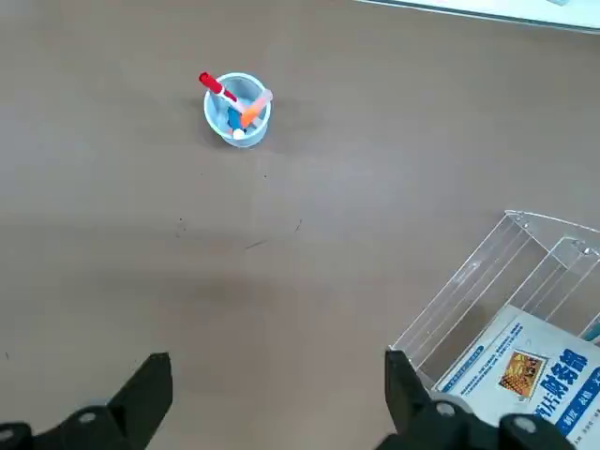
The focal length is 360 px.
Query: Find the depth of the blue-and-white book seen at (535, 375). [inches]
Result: The blue-and-white book seen at (535, 375) sits about 17.9 in away.
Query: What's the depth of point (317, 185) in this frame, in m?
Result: About 0.607 m.
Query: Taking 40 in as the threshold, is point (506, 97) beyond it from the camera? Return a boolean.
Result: False
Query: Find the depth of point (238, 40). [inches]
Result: Roughly 23.0 in from the viewpoint.
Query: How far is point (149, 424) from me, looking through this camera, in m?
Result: 0.119 m, roughly.
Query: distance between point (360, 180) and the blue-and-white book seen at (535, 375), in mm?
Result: 366 mm or so.
